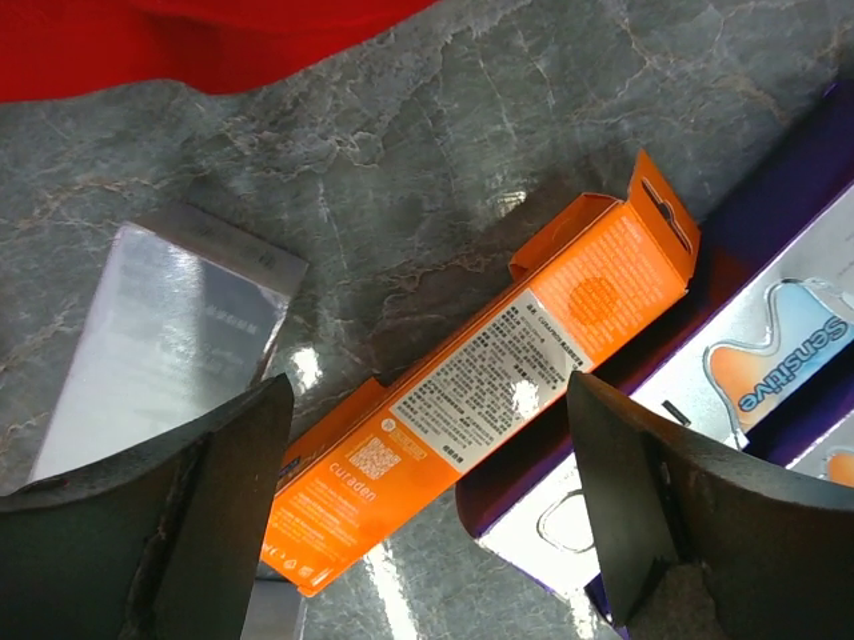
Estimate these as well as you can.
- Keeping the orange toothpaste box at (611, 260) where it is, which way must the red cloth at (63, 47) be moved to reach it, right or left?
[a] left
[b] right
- [b]
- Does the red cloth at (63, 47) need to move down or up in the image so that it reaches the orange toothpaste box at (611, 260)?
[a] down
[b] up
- [a]
